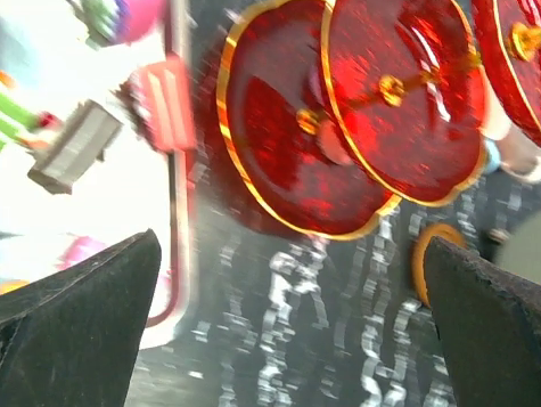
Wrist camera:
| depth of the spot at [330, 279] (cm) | 45.9 |
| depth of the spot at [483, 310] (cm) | 10.0 |
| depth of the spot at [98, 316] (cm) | 10.9 |
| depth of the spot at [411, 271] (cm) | 53.2 |
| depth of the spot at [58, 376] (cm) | 9.2 |
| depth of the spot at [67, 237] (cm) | 32.4 |
